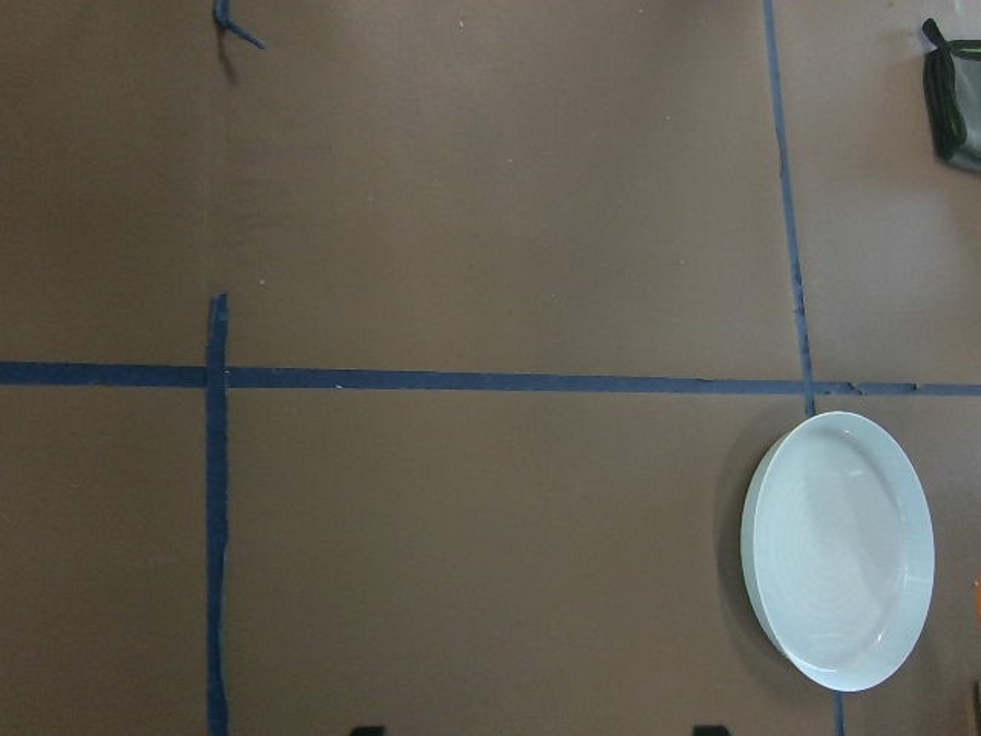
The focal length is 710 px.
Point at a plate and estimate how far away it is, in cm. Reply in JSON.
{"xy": [836, 514], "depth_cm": 50.8}
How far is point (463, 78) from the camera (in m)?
0.411
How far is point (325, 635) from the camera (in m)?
0.337
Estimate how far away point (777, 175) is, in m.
0.527
